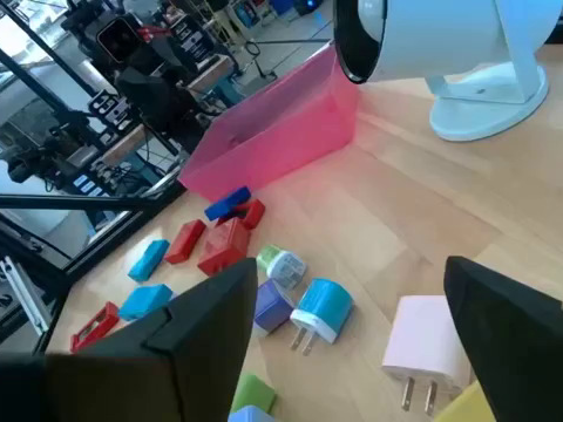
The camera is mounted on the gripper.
Moving the pink plug block at (424, 355) toward the red plug adapter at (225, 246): is that a move to the left or to the right in this view?
(a) right
(b) left
(b) left

Tell me whether the red plug adapter needs to go down or up in the image to reach the pink plug block at (424, 355).
(a) down
(b) up
(a) down

Hey, can you tell me whether the pink plug block at (424, 355) is closer to the camera or farther from it than the red plug adapter?
(a) farther
(b) closer
(b) closer

